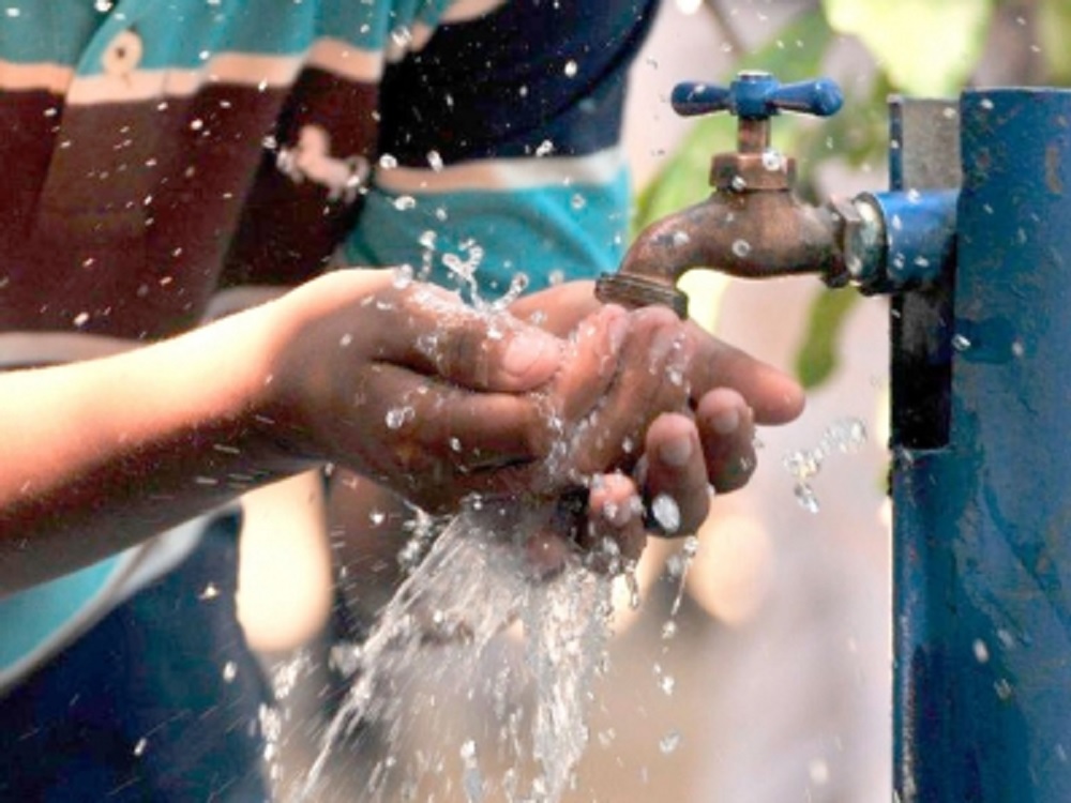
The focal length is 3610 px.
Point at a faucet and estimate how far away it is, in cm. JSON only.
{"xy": [743, 203], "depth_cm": 114.2}
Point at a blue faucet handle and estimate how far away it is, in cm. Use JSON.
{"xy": [758, 97], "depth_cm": 114.1}
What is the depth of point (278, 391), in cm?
117.9
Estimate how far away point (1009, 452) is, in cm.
112.3
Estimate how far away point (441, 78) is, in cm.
143.7
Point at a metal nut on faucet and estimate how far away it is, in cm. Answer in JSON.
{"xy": [857, 242], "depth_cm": 113.6}
